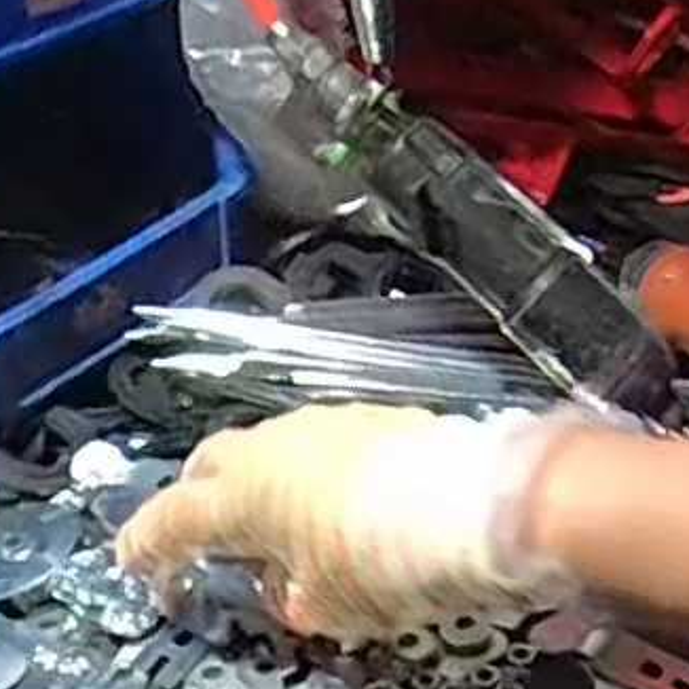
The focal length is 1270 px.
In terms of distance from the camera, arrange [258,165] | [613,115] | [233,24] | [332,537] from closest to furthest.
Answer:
[332,537] < [233,24] < [258,165] < [613,115]

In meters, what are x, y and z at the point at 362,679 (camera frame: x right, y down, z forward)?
(0.006, 0.115, 0.433)

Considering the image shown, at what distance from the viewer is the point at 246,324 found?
58.2 centimetres

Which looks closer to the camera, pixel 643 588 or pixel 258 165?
pixel 643 588

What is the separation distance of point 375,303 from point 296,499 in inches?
9.02

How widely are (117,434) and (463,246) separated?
0.588 ft

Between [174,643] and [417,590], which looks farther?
[174,643]

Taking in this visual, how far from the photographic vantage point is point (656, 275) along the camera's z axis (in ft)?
1.80

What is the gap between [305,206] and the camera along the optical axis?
637 millimetres

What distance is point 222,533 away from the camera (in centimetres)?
39.8

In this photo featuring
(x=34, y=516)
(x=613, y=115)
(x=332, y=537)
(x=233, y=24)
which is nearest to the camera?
(x=332, y=537)

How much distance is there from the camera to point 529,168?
689 millimetres

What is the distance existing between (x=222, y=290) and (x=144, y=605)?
0.19 meters

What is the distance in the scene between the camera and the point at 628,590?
13.46 inches

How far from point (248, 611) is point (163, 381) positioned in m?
0.15

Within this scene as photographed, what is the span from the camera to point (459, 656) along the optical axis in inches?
17.18

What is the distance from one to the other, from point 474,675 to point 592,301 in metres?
0.15

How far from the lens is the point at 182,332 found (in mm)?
578

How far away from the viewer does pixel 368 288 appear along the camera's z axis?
2.052 ft

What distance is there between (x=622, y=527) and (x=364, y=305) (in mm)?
277

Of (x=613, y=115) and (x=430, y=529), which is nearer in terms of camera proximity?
(x=430, y=529)

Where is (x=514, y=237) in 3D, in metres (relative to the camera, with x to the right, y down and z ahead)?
(0.064, -0.040, 0.476)

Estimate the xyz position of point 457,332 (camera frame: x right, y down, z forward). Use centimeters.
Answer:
(5.1, -0.5, 57.0)
